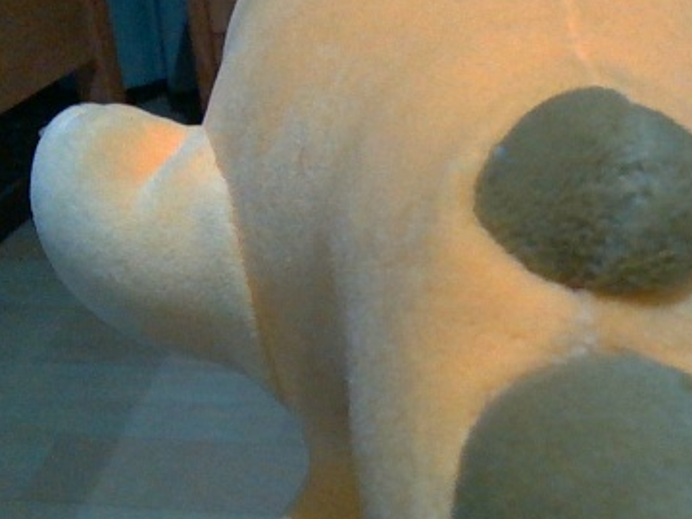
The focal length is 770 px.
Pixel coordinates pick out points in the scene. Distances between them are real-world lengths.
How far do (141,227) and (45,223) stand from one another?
1.9 centimetres

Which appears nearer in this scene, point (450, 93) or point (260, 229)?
point (450, 93)

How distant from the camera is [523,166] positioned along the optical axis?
6.3 centimetres

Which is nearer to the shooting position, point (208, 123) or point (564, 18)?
point (564, 18)

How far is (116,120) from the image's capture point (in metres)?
0.133

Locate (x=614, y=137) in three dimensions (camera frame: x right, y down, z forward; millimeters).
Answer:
(21, -10, 59)

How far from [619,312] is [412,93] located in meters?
0.033

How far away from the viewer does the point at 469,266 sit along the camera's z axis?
64mm

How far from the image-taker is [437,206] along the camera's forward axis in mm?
67

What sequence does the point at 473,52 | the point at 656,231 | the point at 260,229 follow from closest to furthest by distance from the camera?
the point at 656,231 < the point at 473,52 < the point at 260,229

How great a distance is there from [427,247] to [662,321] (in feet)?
0.068

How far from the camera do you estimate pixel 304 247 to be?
0.096 metres

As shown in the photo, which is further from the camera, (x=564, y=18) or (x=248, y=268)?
(x=248, y=268)

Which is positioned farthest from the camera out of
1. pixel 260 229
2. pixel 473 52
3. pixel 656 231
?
pixel 260 229

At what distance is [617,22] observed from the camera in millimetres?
82

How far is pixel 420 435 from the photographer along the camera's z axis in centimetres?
6.4

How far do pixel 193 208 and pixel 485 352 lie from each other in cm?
6.8

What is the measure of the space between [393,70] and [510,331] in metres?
0.038

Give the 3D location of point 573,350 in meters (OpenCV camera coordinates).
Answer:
(0.018, 0.007, 0.060)

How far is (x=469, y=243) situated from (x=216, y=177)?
0.063 metres

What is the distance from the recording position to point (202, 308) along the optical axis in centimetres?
12.0

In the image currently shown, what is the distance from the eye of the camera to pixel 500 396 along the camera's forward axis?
0.199 feet

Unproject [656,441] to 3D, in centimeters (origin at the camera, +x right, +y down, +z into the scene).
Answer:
(2.3, 1.3, 5.3)
